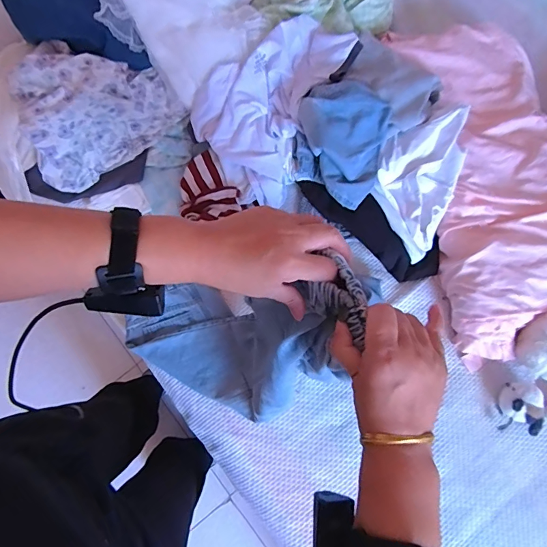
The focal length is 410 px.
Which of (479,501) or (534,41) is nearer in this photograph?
(479,501)

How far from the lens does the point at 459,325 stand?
924 millimetres

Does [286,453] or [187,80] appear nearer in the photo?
[286,453]

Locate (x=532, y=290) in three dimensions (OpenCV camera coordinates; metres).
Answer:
(0.537, 0.038, 0.880)

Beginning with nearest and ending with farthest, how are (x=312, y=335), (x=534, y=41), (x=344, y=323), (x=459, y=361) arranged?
(x=344, y=323) → (x=312, y=335) → (x=459, y=361) → (x=534, y=41)

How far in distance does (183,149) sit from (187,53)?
21.5 centimetres

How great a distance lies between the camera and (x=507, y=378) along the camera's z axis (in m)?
0.899

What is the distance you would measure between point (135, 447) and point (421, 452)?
0.862 metres

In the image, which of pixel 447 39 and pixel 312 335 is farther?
pixel 447 39

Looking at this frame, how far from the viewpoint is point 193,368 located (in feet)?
2.932

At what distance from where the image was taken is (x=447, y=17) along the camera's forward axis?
1.263 meters

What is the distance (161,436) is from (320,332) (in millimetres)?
931

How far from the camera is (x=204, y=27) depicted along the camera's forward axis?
0.974 metres

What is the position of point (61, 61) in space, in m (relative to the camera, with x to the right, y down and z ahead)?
(-0.450, -0.449, 0.856)

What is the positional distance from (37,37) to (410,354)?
1.055m

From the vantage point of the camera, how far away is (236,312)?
3.079 ft

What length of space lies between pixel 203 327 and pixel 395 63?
746 millimetres

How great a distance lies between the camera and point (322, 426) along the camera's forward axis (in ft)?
2.867

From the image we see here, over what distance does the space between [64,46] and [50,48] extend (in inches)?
1.18

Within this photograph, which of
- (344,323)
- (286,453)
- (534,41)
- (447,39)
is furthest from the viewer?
(534,41)

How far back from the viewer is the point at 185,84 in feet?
3.217

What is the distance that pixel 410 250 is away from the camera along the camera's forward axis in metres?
0.946

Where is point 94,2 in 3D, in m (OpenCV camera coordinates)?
(-0.398, -0.600, 0.901)
